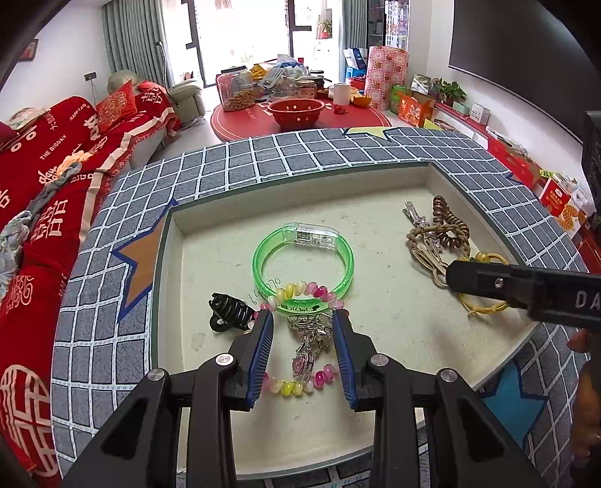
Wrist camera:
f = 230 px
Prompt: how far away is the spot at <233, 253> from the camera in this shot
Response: 0.19 m

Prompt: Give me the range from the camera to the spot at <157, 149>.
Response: 1.58 m

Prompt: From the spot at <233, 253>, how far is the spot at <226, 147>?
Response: 0.24 m

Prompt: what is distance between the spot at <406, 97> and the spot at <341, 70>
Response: 1.34 m

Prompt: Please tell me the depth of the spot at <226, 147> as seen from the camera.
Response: 0.34 m

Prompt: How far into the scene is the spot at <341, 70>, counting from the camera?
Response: 2.42 m

